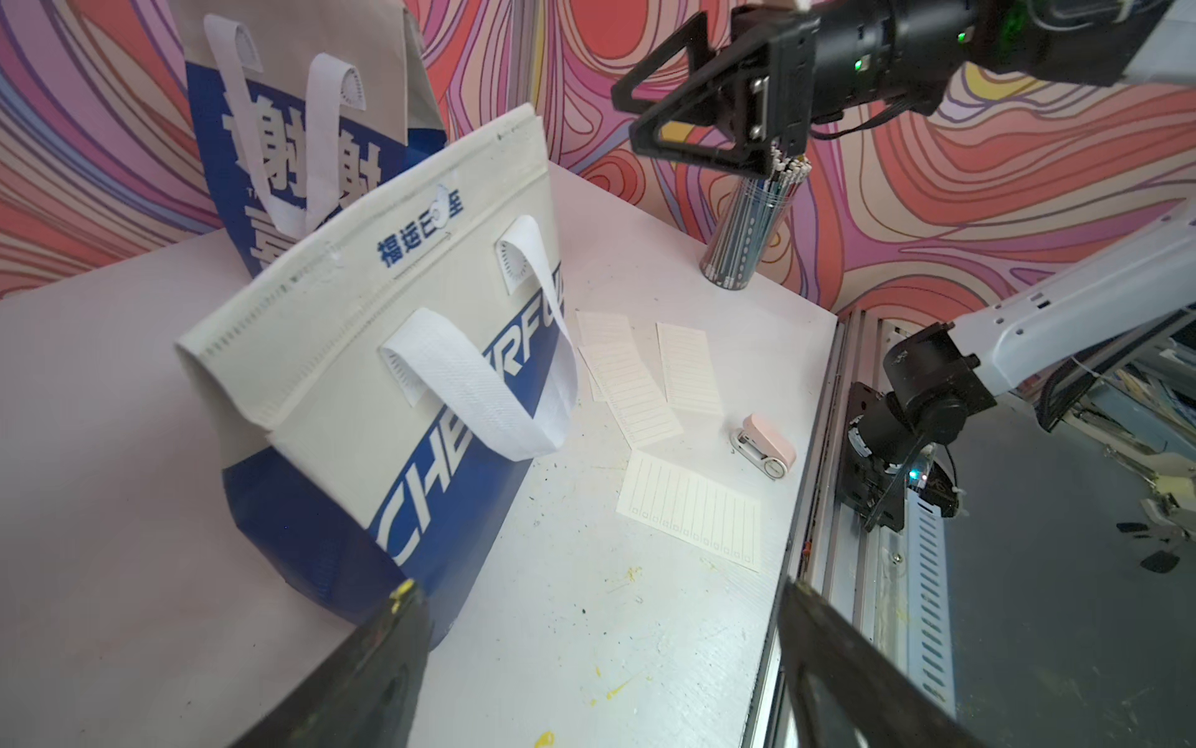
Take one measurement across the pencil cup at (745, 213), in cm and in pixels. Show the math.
Physical size ≈ 7.2 cm
Edge pixels: (729, 205), (774, 229)
Size in pixels = sqrt((774 - 729)^2 + (229 - 205)^2) = 51 px
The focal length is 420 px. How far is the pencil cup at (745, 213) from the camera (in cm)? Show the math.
Depth = focal length * physical size / size in pixels = 420 * 7.2 / 51 = 59.3 cm
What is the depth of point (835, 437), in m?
0.50
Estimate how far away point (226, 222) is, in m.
0.39
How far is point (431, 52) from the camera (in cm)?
64.2
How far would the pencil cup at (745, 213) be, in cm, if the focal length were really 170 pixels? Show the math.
Depth = focal length * physical size / size in pixels = 170 * 7.2 / 51 = 24.0 cm
